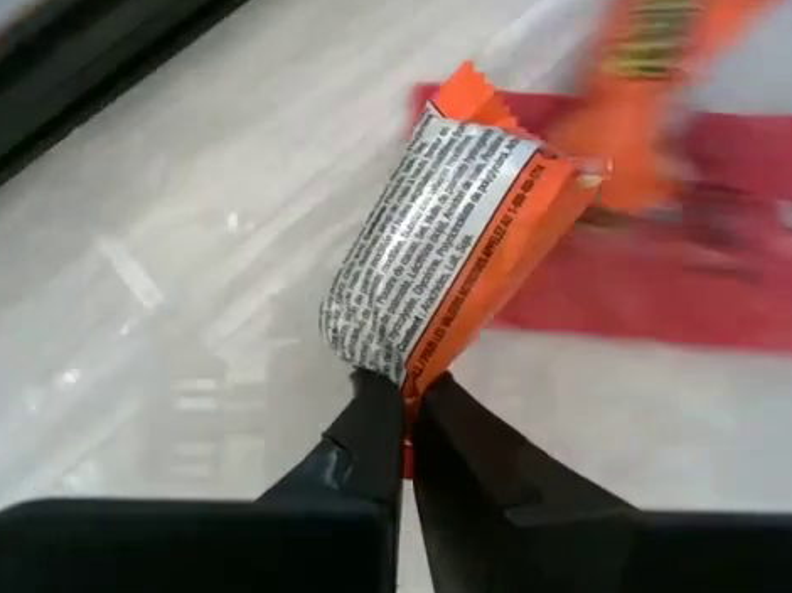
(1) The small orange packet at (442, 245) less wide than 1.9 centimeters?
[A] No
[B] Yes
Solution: A
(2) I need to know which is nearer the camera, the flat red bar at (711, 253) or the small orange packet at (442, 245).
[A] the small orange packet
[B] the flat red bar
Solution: A
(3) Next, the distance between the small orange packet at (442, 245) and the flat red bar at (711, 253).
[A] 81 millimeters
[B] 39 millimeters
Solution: A
